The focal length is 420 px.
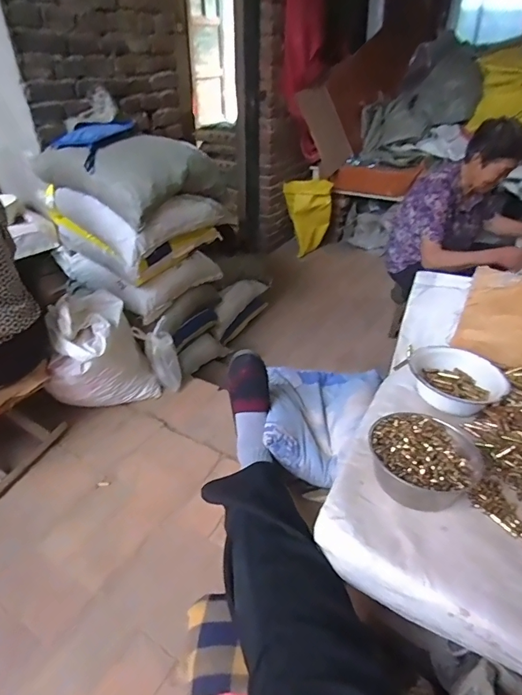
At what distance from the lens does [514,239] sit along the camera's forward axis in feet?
6.394

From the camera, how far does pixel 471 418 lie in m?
0.787

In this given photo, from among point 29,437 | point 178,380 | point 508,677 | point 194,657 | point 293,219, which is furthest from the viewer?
point 293,219

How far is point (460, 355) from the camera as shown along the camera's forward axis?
87.9 cm

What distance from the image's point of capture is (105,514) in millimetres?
1057

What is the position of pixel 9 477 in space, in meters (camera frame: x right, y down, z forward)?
(-0.682, 0.354, 1.139)

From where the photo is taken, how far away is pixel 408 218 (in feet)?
5.671

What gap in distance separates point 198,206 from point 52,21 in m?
0.675

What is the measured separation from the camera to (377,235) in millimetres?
2682

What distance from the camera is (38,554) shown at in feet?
3.175

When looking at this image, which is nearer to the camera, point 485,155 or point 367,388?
point 367,388

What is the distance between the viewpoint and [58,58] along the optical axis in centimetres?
131.6

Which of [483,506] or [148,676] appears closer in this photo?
[483,506]

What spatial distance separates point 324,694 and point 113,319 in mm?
1102

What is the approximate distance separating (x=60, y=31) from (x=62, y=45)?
0.122 feet

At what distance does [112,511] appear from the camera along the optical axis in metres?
1.069

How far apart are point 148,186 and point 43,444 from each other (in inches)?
32.36

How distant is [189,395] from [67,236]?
2.312ft

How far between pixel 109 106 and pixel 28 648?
150.9cm

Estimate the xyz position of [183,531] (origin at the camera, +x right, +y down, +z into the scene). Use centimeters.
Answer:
(-19.2, 45.5, 103.5)

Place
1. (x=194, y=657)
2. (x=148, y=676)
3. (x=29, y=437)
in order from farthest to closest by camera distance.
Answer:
1. (x=29, y=437)
2. (x=148, y=676)
3. (x=194, y=657)

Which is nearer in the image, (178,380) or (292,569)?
(292,569)

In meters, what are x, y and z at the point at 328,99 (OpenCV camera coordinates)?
(0.367, -1.353, 2.294)
